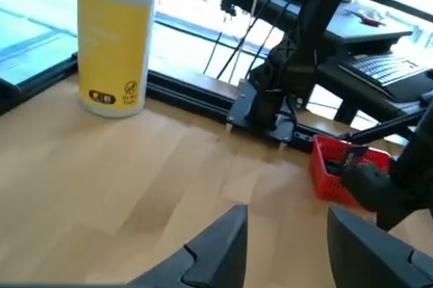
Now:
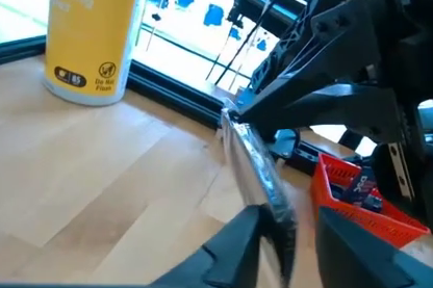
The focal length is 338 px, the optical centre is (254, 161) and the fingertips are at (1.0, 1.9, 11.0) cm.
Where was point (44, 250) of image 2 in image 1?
[117, 236]
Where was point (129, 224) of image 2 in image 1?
[171, 211]
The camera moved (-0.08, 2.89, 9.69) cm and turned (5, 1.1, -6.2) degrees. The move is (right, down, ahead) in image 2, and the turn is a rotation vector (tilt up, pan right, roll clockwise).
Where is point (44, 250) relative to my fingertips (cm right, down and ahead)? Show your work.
In image 1: (117, 236)
Lens distortion: small
Without the rotation = (117, 236) rotated by (-5, -1.1, 6.2) degrees = (97, 252)
Shift in x = 97 - 44 = 53 px
Pixels from centre = 97 - 254 = -157 px
Depth = (focal length * move right - pixels from centre * move ahead) / shift = (338 * (-0.08) - (-157) * 9.69) / 53 = (-27.04 - (-1521.33)) / 53 = 1494.29 / 53 = 28.2 cm
Right of the camera ~ -17.8 cm
Down from the camera ~ 7.5 cm
Offset = (right, down, depth) - fingertips = (-17.8, 7.5, 28.2) - (1.0, 1.9, 11.0) = (-18.8, 5.6, 17.2) cm
Between the fingers? no
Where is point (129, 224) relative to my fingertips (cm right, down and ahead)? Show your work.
In image 1: (171, 211)
Lens distortion: small
Without the rotation = (171, 211) rotated by (-5, -1.1, 6.2) degrees = (156, 232)
Shift in x = 156 - 129 = 27 px
Pixels from centre = 156 - 254 = -98 px
Depth = (focal length * move right - pixels from centre * move ahead) / shift = (338 * (-0.08) - (-98) * 9.69) / 27 = (-27.04 - (-949.62)) / 27 = 922.58 / 27 = 34.2 cm
Right of the camera ~ -12.8 cm
Down from the camera ~ 6.4 cm
Offset = (right, down, depth) - fingertips = (-12.8, 6.4, 34.2) - (1.0, 1.9, 11.0) = (-13.8, 4.5, 23.2) cm
Between the fingers? no
